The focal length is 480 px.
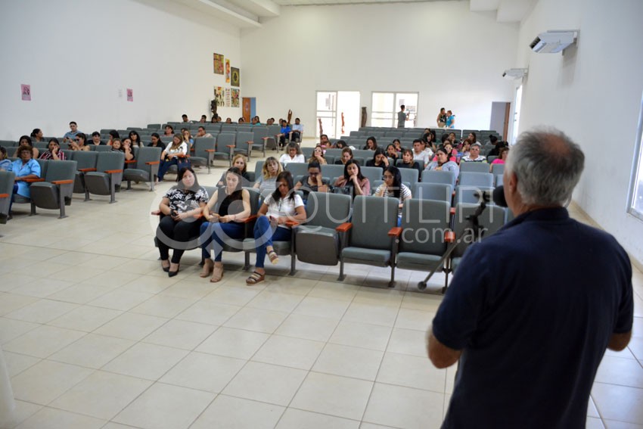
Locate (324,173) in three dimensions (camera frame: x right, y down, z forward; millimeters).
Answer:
(39, -594, 7039)

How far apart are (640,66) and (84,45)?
1283cm

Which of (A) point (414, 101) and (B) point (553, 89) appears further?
(A) point (414, 101)

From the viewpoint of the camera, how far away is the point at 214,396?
2822mm

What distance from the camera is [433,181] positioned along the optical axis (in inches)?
263

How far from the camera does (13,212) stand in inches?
289

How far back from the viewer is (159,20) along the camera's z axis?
53.3 feet

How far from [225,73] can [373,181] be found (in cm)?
1590

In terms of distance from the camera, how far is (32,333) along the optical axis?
358 centimetres

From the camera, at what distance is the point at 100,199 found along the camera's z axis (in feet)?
27.9

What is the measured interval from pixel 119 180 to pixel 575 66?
8118 millimetres

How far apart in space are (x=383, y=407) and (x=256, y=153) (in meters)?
13.1

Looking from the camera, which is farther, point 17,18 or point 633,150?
point 17,18

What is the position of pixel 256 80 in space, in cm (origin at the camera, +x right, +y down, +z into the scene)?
(-296, -612, 2212)

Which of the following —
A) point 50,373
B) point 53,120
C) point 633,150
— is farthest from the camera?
point 53,120

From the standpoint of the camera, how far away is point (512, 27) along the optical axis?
18891 millimetres

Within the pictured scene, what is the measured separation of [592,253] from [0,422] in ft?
9.31

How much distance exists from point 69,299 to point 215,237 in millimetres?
1385

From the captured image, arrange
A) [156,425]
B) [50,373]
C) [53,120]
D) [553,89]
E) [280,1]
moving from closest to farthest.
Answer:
[156,425] < [50,373] < [553,89] < [53,120] < [280,1]

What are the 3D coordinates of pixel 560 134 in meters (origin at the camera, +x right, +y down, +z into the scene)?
(0.60, -0.20, 1.21)

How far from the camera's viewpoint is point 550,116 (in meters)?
10.4

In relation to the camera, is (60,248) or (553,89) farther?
(553,89)

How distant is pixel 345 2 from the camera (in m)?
20.1
